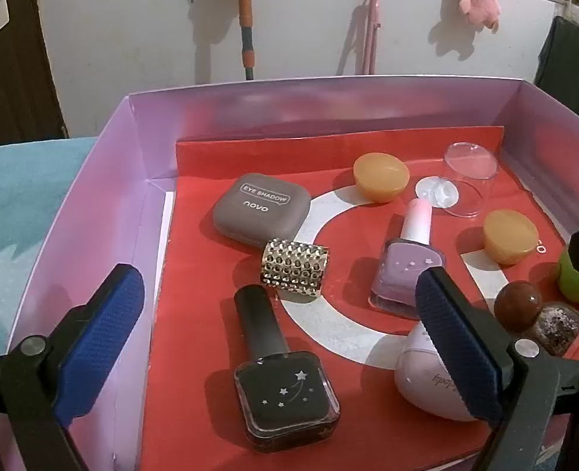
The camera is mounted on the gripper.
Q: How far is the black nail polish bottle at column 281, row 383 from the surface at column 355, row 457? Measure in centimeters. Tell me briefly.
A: I'd say 4.5 cm.
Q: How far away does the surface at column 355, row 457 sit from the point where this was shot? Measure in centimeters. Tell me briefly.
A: Somewhere near 12.4 cm.
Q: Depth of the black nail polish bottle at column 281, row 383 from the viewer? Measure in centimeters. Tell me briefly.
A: Maybe 12.7 cm.
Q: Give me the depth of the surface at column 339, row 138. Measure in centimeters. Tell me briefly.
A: 23.9 cm.
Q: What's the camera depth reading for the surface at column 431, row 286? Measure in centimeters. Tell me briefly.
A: Roughly 10.2 cm from the viewpoint.
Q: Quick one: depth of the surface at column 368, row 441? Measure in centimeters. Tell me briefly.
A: I'd estimate 12.9 cm.
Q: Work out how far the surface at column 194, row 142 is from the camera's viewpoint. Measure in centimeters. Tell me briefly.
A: Maybe 22.9 cm.
